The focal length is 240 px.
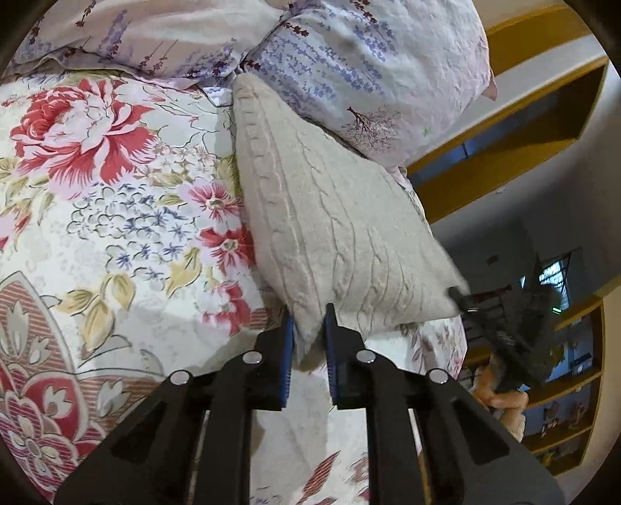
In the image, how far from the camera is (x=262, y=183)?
0.133 metres

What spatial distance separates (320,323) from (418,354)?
0.205 meters

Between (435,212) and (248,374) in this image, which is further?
(435,212)

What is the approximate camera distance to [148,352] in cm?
7.9

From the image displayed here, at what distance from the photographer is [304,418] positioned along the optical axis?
0.115 metres

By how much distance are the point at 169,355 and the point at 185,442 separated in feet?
0.167

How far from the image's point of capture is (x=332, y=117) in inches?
11.48

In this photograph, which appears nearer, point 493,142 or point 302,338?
point 302,338

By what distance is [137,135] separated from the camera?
113 mm

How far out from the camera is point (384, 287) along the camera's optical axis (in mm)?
150

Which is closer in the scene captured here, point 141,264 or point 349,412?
point 141,264

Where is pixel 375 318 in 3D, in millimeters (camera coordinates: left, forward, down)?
(-46, 160, 45)

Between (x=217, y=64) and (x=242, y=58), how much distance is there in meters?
0.035

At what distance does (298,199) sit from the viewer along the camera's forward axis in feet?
0.423

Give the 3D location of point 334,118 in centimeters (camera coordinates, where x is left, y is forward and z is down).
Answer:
(-3.5, 29.6, -19.1)

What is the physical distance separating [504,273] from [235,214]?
3.676 meters

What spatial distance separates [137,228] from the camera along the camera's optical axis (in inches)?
3.79

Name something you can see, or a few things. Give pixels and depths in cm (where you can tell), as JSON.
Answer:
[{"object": "floral bedspread", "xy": [116, 217], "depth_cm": 8.9}, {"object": "pillows", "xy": [360, 65], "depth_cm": 22.1}, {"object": "cream cable-knit sweater", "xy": [330, 217]}]
